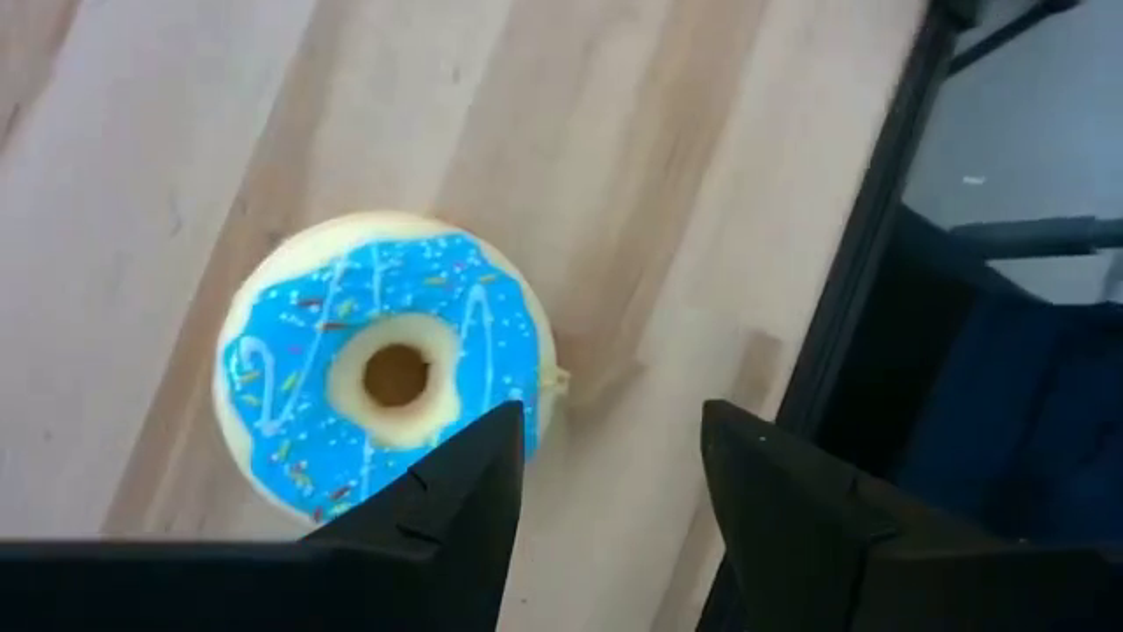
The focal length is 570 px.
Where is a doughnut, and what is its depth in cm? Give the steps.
Pixel: (383, 336)
Opposite edges: (215, 406), (539, 302)
Apparent size = √((539 − 215)² + (406 − 302)²) = 340 px
Physical size ≈ 7.5 cm
Distance from the camera = focal length × physical size / apparent size = 570 × 7.5 / 340 = 12.6 cm
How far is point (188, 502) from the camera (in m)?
0.143
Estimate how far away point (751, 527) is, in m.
0.085
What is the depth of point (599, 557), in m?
0.185
